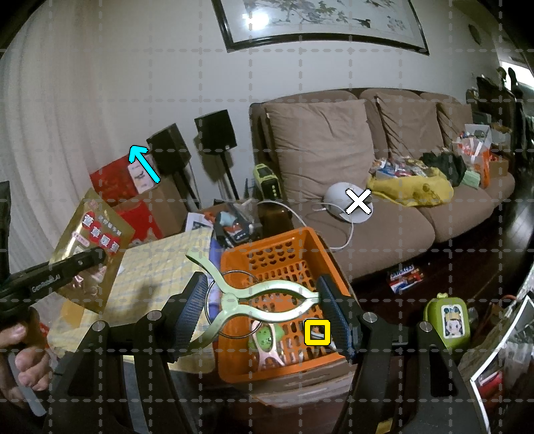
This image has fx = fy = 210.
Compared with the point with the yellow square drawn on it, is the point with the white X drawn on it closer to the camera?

No

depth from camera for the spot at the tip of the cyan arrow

About 42.4in

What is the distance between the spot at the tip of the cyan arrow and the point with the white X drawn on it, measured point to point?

About 51.7in

